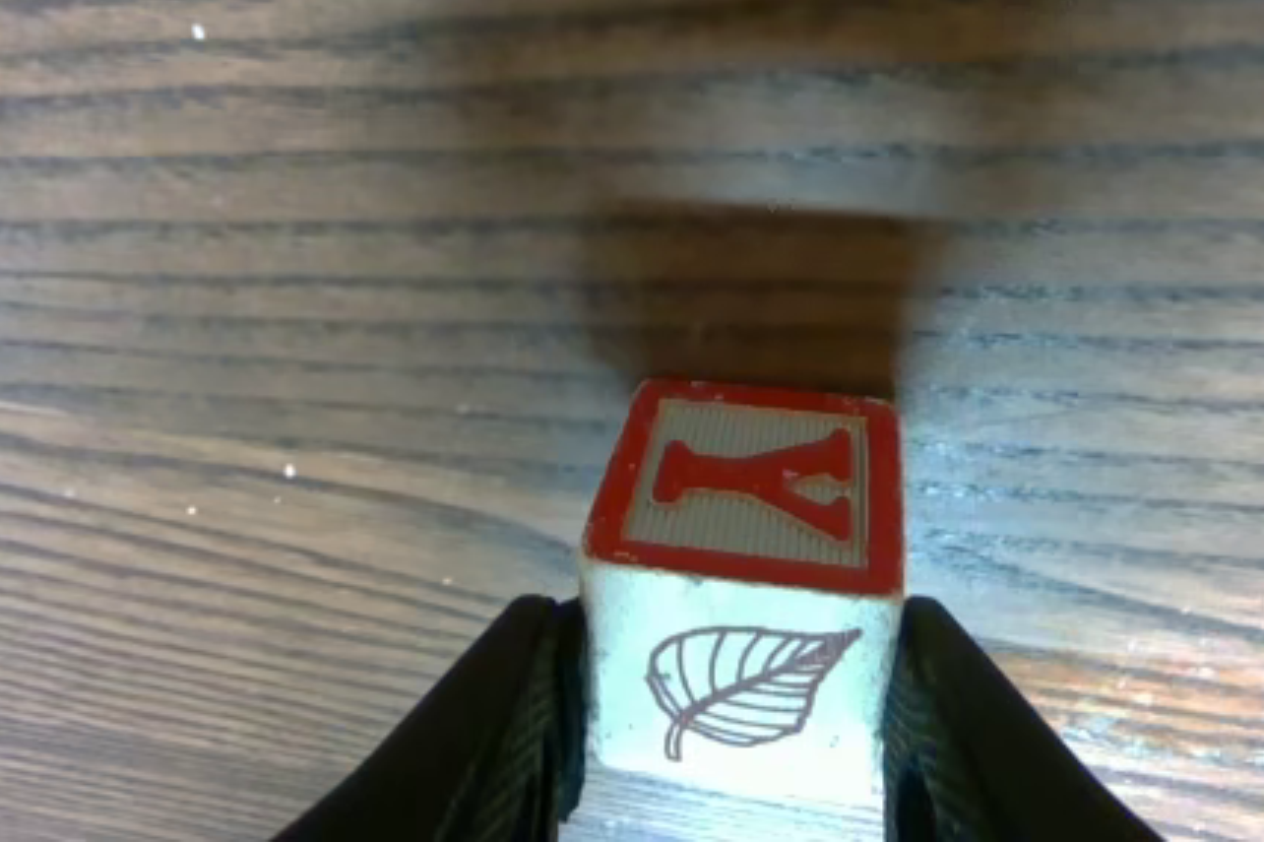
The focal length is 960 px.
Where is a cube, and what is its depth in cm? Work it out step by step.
Location: (742, 545)
Endpoints: (583, 577), (901, 603)
Span in the image = √((901 − 583)² + (603 − 577)²) = 319 px
Actual span ≈ 2.9 cm
Depth = focal length × actual span / span in the image = 960 × 2.9 / 319 = 8.7 cm
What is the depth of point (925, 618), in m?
0.085
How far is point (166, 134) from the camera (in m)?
0.105
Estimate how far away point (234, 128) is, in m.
0.104
